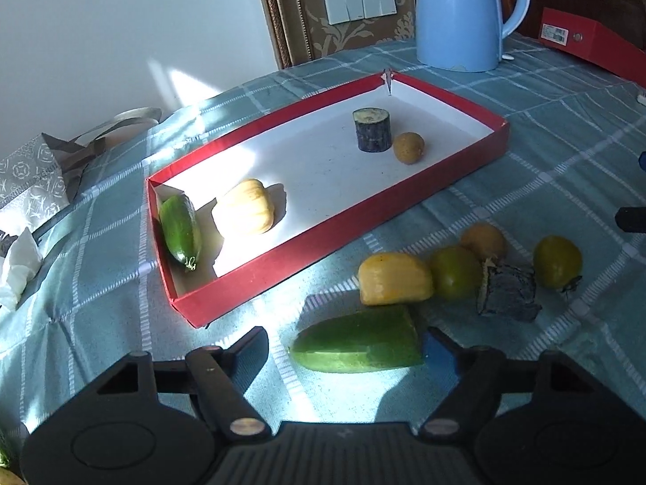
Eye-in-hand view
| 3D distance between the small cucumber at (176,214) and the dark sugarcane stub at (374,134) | 19 centimetres |
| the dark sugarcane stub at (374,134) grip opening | 3 centimetres |
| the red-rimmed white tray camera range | 28 centimetres |
